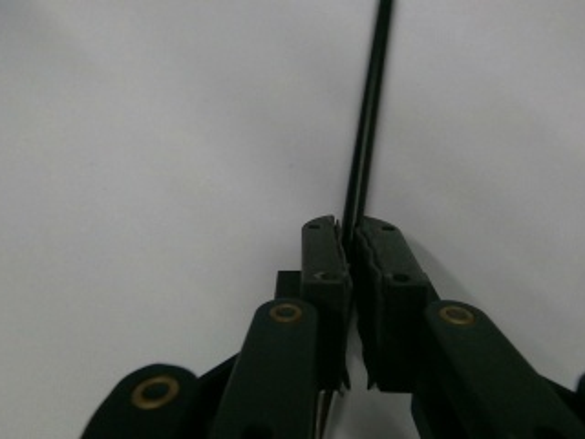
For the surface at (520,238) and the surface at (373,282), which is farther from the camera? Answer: the surface at (520,238)
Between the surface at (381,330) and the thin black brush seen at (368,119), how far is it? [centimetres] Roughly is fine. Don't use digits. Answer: seven centimetres
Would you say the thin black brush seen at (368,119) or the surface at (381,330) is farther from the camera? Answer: the thin black brush seen at (368,119)
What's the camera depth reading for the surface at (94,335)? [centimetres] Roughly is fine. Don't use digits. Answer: eleven centimetres
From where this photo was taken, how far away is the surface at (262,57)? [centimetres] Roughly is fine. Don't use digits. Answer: thirteen centimetres
